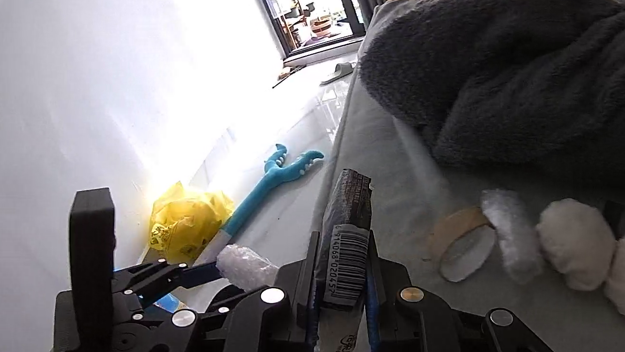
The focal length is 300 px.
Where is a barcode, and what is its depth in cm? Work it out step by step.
Pixel: (346, 268)
Edge pixels: (327, 263), (365, 267)
Span in the image = sqrt((365 - 327)**2 + (267 - 263)**2) = 38 px
Real span ~ 1.3 cm
Depth = focal length * real span / span in the image = 300 * 1.3 / 38 = 10.3 cm
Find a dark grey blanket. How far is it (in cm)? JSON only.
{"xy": [583, 86], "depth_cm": 17.0}
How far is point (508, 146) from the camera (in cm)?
19.3
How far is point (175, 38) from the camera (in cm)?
115.2
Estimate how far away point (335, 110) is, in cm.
141.6
